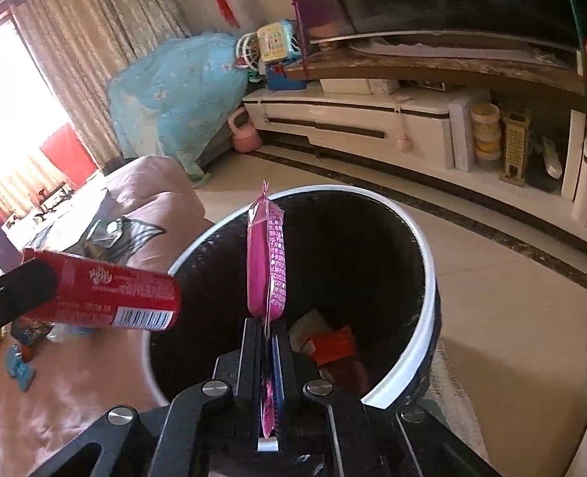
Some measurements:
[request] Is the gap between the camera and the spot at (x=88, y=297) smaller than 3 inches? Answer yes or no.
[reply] no
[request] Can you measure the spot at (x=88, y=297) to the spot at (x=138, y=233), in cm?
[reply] ~24 centimeters
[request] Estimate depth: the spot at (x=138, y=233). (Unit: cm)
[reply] Roughly 34 centimeters from the viewpoint.
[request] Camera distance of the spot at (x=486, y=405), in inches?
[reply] Its depth is about 17 inches.
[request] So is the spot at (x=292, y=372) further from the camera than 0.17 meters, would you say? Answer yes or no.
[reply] no
